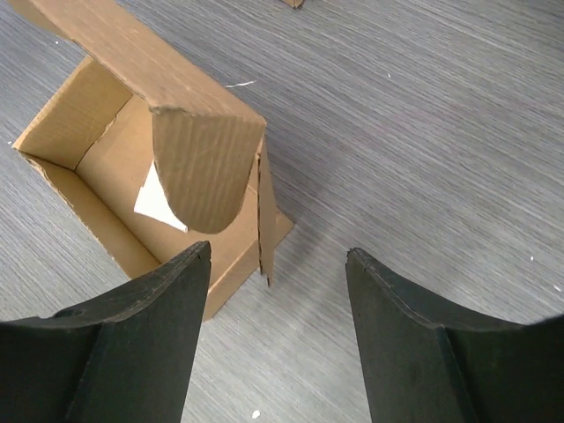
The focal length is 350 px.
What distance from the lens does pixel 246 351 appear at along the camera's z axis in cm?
23.7

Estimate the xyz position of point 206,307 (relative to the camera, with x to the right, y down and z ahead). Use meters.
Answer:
(-0.050, 0.063, 0.224)

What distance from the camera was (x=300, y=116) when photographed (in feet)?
0.835

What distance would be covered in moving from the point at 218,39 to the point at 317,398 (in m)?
0.278

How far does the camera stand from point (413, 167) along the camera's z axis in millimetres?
233

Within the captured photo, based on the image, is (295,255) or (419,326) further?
(295,255)

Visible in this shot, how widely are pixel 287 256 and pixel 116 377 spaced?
0.177 meters

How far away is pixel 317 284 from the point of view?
23.4 centimetres

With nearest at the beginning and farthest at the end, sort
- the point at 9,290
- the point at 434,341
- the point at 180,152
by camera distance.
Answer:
the point at 434,341, the point at 180,152, the point at 9,290

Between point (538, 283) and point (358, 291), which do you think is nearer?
point (358, 291)

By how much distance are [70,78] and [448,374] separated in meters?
0.280

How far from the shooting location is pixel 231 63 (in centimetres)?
27.3

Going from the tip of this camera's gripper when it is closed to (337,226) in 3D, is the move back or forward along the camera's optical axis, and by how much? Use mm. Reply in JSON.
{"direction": "forward", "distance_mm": 88}

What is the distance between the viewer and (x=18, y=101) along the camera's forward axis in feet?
1.022

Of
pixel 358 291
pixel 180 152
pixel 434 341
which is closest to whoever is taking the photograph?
pixel 434 341

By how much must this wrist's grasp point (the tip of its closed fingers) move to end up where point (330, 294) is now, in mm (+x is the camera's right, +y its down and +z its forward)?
(35, 38, 82)

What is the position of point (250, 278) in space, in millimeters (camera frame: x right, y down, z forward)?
(-23, 48, 244)

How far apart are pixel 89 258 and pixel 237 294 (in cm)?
12.7

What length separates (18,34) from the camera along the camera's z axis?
1.062ft

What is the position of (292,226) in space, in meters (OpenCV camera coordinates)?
(0.006, 0.010, 0.243)

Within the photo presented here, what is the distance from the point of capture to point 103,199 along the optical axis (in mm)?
278

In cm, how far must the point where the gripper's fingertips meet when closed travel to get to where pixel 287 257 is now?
9.3

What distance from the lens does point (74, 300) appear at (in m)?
0.269

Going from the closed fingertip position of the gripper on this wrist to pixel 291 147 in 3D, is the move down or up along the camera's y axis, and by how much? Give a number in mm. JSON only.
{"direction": "up", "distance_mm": 64}

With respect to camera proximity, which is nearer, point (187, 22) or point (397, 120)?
point (397, 120)

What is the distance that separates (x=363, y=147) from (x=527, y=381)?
0.685 ft

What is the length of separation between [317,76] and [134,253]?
18.6 centimetres
